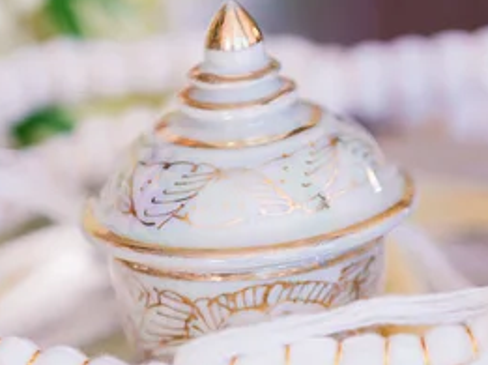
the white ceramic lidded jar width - 5.6cm
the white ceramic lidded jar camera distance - 42.1cm
